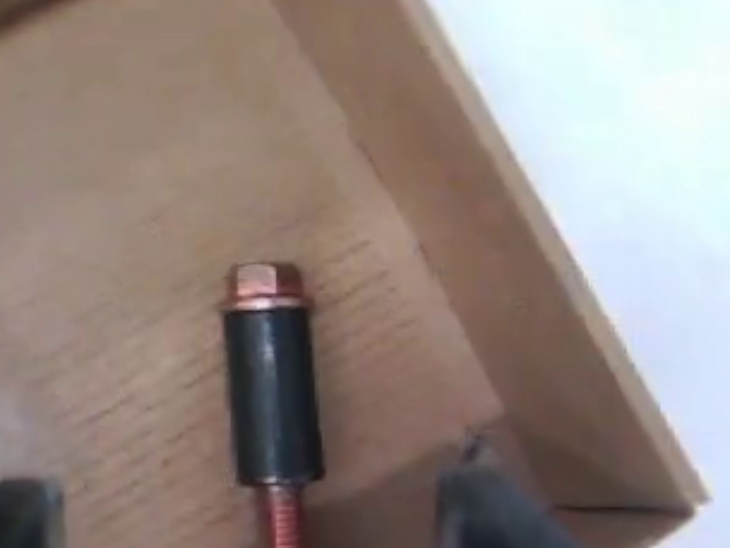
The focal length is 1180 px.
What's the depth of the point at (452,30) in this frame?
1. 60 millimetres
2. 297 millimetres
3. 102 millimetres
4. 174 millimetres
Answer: 2
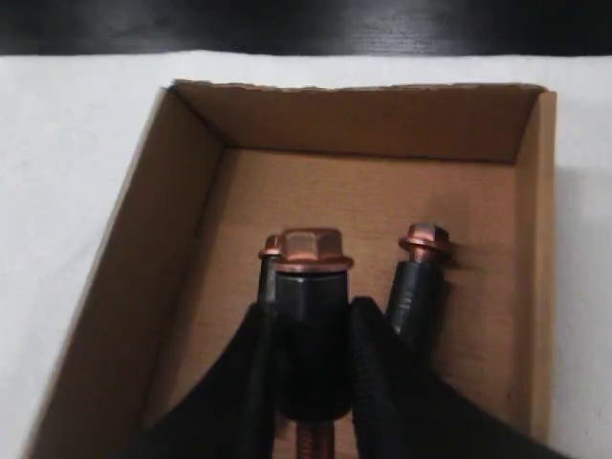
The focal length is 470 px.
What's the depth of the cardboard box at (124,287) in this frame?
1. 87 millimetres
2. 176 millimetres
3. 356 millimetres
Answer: 2
